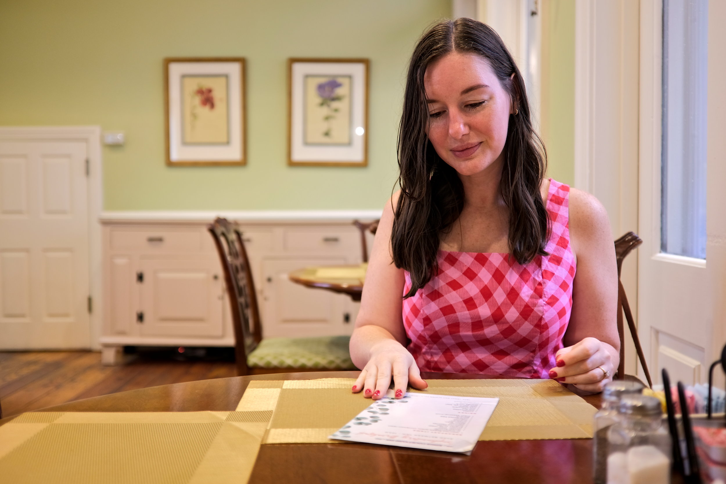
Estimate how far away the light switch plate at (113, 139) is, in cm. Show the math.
Edge pixels: (102, 138), (125, 138)
Actual span ≈ 16.9 cm
Span in pixels = 125 − 102 = 23 px
Focal length ≈ 610 px
Distance = focal length × actual span / span in pixels = 610 × 16.9 / 23 = 448.2 cm
